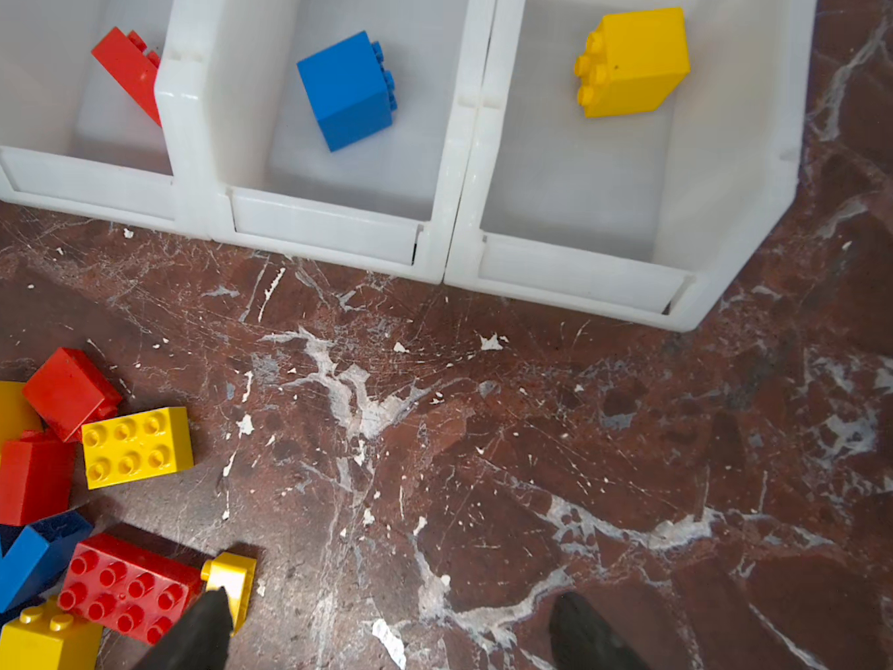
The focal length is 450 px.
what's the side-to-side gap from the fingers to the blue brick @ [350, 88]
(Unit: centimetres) About 1.5 cm to the left, I think.
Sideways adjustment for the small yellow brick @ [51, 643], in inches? Best guess: 6.2 in to the left.
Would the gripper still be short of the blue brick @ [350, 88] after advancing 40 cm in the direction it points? Nope.
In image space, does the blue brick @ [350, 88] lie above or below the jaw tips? In the photo, the blue brick @ [350, 88] is above the jaw tips.
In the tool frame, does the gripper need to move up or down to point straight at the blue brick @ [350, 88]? Move up.
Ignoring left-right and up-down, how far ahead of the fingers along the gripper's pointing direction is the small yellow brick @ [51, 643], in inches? About 2.9 in along the axis.
